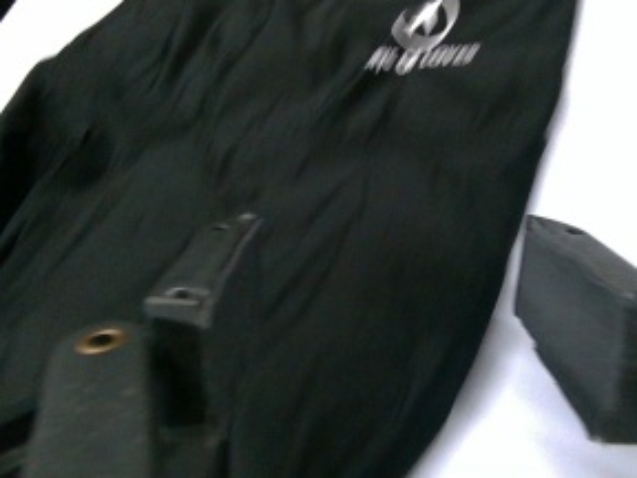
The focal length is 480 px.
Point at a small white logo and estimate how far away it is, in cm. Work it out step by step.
Position in the image: (423, 25)
Endpoints: (365, 65), (447, 32)
Span in the image = √((447 - 365)² + (65 - 32)²) = 88 px
Physical span ≈ 3.8 cm
Distance from the camera = focal length × physical span / span in the image = 480 × 3.8 / 88 = 20.7 cm
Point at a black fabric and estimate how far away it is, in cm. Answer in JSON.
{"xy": [220, 107], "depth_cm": 24.6}
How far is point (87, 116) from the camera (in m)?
0.297
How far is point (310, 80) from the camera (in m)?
0.227
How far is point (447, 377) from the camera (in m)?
0.142
